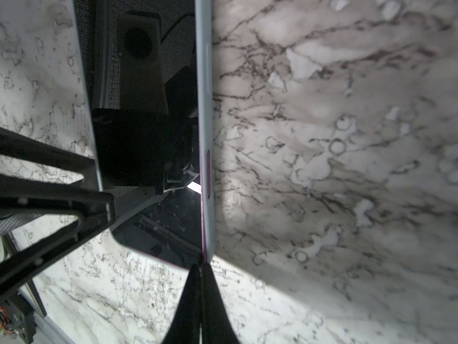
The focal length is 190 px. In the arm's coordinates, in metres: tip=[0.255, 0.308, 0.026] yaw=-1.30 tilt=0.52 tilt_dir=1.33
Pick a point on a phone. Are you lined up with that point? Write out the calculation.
Phone: pixel (180, 235)
Where the gripper would land: (211, 256)
Gap right in the image ≈ -0.016 m
Gap up in the image ≈ 0.012 m
Image right, in the arm's axes = (cos(yaw), sin(yaw)) = (cos(-1.30), sin(-1.30)) = (0.267, -0.964)
Image up, in the arm's axes = (-sin(yaw), cos(yaw)) = (0.964, 0.267)
Move = gap right × image right + gap up × image up = -0.016 × (0.267, -0.964) + 0.012 × (0.964, 0.267) = (0.007, 0.019) m
New position = tip + move = (0.255, 0.308) + (0.007, 0.019) = (0.262, 0.327) m
Distance to move = √(0.007² + 0.019²) = 0.02025 m
Lined up (within 0.02 m)? 0.02025 ≥ 0.02, so no
